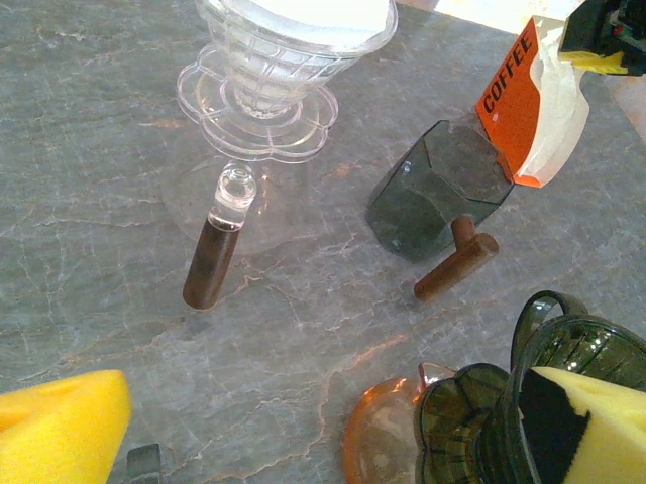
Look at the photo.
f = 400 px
Suppose the planner flips the frame vertically. Which side, left or right, holds the dark grey dripper seen at [439, 192]?
(A) right (B) left
A
Would pulling the dark grey dripper seen at [439, 192] to the left bring it closer to the centre of the photo?
(A) yes (B) no
A
In a left-to-right scan of the image, is the green dripper seen at [459, 429] met before or after the midpoint?
(A) after (B) before
A
If this scene were split into depth-ordered layers for compositing, would the layer for the green dripper seen at [459, 429] sit below the layer for the dark grey dripper seen at [439, 192]?
(A) no (B) yes
A
Would a student be correct in claiming the camera is closer to the dark grey dripper seen at [439, 192] than to the green dripper seen at [459, 429]?
(A) yes (B) no
B
